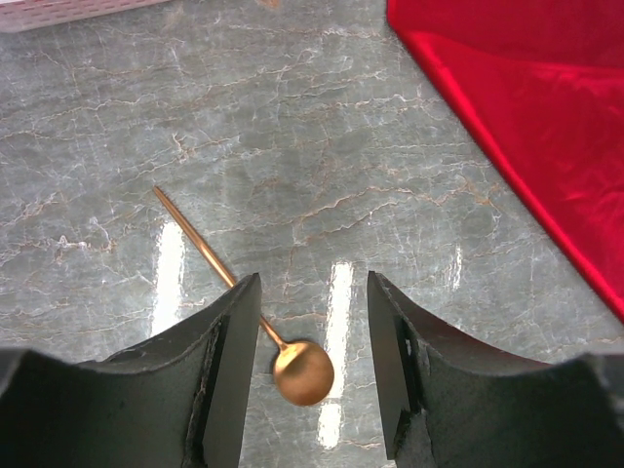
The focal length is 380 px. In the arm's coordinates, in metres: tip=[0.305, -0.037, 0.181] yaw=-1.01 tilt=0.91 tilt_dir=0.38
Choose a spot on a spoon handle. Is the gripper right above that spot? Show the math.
Spoon handle: at (198, 241)
Where the gripper would land: (268, 260)
Error right in the picture ≈ -0.056 m
Error up in the picture ≈ 0.016 m
Picture right, in the arm's axes = (cos(yaw), sin(yaw)) = (cos(-1.01), sin(-1.01)) = (0.532, -0.847)
Picture up, in the arm's axes = (-sin(yaw), cos(yaw)) = (0.847, 0.532)
Move = error right × picture right + error up × picture up = -0.056 × (0.532, -0.847) + 0.016 × (0.847, 0.532) = (-0.016, 0.056) m
New position = tip + move = (0.305, -0.037) + (-0.016, 0.056) = (0.289, 0.019) m
Length of the move = √((-0.016)² + 0.056²) = 0.058 m
Lined up (within 0.02 m)? 0.058 ≥ 0.02, so no
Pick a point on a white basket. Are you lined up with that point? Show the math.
White basket: at (44, 15)
Where the gripper would land: (268, 260)
Error right in the picture ≈ -0.152 m
Error up in the picture ≈ 0.165 m
Picture right, in the arm's axes = (cos(yaw), sin(yaw)) = (cos(-1.01), sin(-1.01)) = (0.532, -0.847)
Picture up, in the arm's axes = (-sin(yaw), cos(yaw)) = (0.847, 0.532)
Move = error right × picture right + error up × picture up = -0.152 × (0.532, -0.847) + 0.165 × (0.847, 0.532) = (0.059, 0.217) m
New position = tip + move = (0.305, -0.037) + (0.059, 0.217) = (0.364, 0.180) m
Length of the move = √(0.059² + 0.217²) = 0.225 m
Lined up (within 0.02 m)? 0.225 ≥ 0.02, so no
